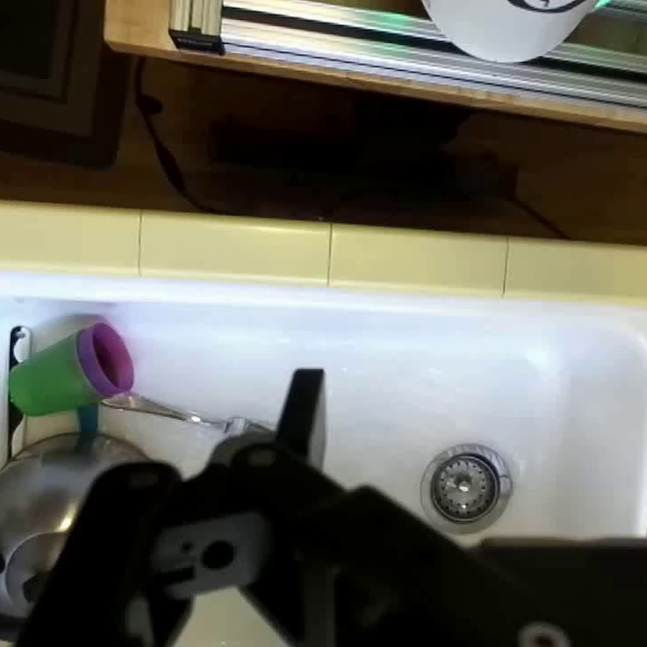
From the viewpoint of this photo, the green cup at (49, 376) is 66 centimetres away.
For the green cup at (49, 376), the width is 7 centimetres.
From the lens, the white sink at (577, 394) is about 77 centimetres away.
